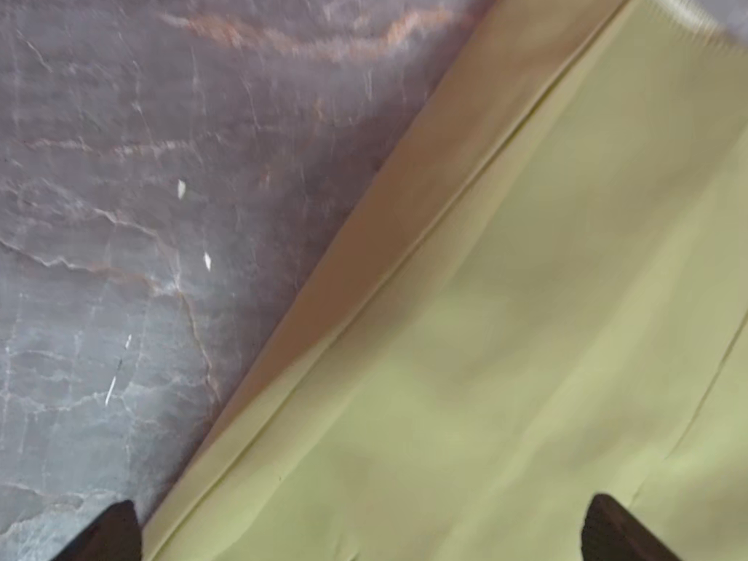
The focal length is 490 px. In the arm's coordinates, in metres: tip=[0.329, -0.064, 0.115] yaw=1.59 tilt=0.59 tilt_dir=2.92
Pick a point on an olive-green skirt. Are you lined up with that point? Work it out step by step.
Olive-green skirt: pixel (538, 379)
Spot straight below the gripper: (315, 413)
Gap right in the image ≈ 0.097 m
Gap up in the image ≈ 0.009 m
Image right, in the arm's axes = (cos(yaw), sin(yaw)) = (cos(1.59), sin(1.59)) = (-0.019, 1.000)
Image up, in the arm's axes = (-sin(yaw), cos(yaw)) = (-1.000, -0.019)
Move = gap right × image right + gap up × image up = 0.097 × (-0.019, 1.000) + 0.009 × (-1.000, -0.019) = (-0.011, 0.097) m
Target = tip + move = (0.329, -0.064) + (-0.011, 0.097) = (0.318, 0.033) m
Length of the move = √((-0.011)² + 0.097²) = 0.098 m
Lined up (within 0.02 m)? 0.098 ≥ 0.02, so no
